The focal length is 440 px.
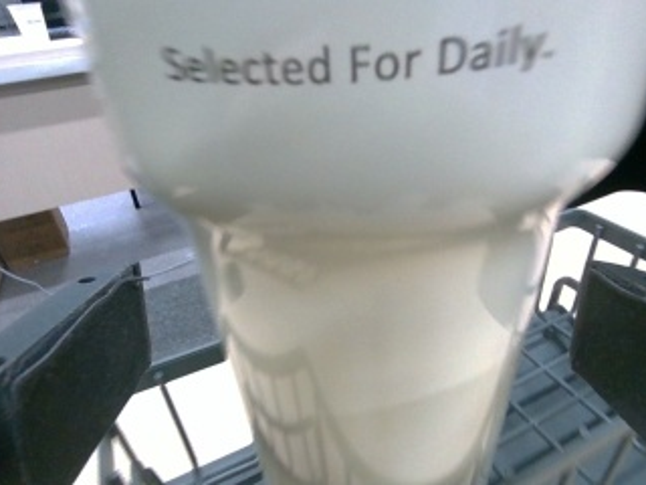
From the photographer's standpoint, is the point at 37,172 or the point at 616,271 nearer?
the point at 616,271

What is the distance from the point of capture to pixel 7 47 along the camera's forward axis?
3.748 feet

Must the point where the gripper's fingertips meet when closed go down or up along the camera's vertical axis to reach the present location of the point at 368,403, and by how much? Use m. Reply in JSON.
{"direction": "down", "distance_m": 0.025}

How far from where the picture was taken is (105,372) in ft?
0.246

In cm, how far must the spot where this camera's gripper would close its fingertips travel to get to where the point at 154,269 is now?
154.1

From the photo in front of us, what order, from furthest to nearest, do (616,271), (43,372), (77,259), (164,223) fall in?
(164,223) > (77,259) > (616,271) > (43,372)

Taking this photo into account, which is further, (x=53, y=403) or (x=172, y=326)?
(x=172, y=326)

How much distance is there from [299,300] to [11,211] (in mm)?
1436

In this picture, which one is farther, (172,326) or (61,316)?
(172,326)

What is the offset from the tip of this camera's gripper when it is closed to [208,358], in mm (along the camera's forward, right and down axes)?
(51, -53, 36)

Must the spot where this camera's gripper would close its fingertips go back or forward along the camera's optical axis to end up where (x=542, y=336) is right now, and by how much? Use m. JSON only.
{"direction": "forward", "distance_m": 0.123}

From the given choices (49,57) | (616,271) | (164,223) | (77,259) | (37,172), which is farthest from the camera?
(164,223)

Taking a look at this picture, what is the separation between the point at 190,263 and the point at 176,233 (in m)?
0.252

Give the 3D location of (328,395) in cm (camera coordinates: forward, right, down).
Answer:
(9.0, 0.1, 3.1)

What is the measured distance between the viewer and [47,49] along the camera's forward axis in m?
1.092

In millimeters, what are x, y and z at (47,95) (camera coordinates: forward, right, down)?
(1121, -708, -377)

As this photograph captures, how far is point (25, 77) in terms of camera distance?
3.506ft

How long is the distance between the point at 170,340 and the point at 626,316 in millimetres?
1277

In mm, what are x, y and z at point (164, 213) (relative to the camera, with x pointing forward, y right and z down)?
(1888, -682, -126)

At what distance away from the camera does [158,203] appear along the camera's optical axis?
1.968m

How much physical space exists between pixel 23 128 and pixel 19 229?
21.96 inches

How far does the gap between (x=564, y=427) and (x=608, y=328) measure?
0.158 m

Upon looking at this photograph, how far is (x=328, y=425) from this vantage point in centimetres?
9.4

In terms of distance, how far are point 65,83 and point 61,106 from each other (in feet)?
0.196

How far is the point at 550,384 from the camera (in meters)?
0.220

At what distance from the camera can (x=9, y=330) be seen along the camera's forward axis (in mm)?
64

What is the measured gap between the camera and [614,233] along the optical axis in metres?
0.206
